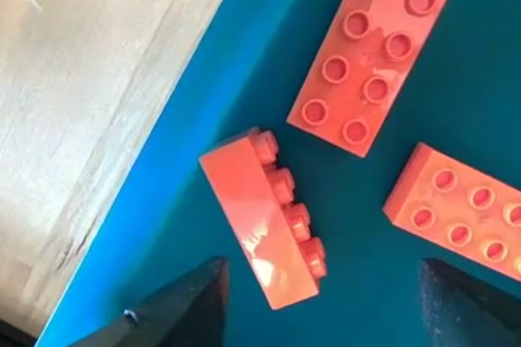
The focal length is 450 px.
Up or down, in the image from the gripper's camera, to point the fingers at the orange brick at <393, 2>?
To face the orange brick at <393, 2> head-on, the arm should shift in its camera frame up.
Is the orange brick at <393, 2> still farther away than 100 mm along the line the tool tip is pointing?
no
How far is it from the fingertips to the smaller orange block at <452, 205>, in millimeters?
Measured from the fingertips, the smaller orange block at <452, 205> is 81 mm away.
